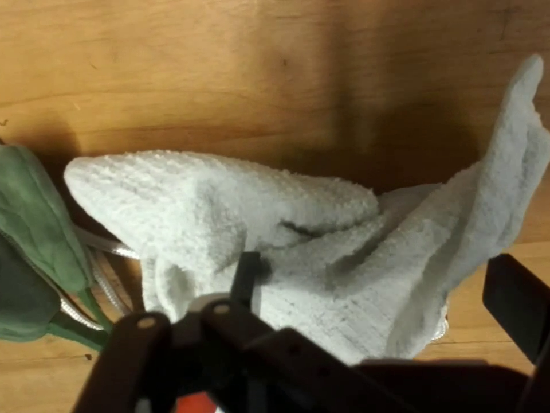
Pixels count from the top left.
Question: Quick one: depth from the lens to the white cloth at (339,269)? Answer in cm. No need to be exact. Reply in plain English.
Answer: From where the picture was taken, the white cloth at (339,269) is about 17 cm away.

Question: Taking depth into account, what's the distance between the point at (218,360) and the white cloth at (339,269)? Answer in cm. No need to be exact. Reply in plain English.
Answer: From the point at (218,360) to the white cloth at (339,269) it is 7 cm.

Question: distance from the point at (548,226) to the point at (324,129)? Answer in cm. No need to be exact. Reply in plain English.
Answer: The straight-line distance between the point at (548,226) and the point at (324,129) is 13 cm.

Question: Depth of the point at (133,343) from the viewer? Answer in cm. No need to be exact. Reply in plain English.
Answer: Seen from the camera, the point at (133,343) lies at a depth of 10 cm.

